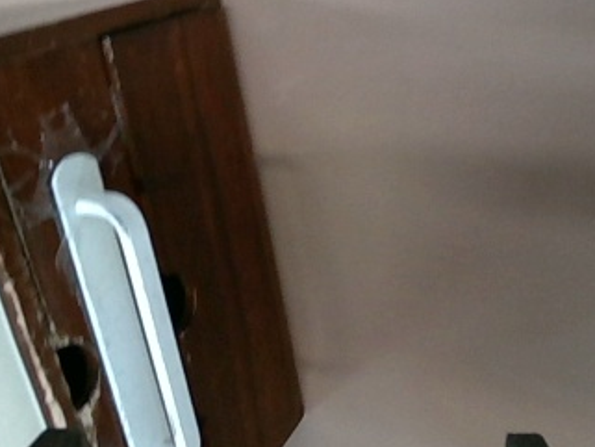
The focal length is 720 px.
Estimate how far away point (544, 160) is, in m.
0.419
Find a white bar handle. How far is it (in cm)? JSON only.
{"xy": [126, 314], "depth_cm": 38.9}
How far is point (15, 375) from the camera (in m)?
0.347
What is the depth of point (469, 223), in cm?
45.7
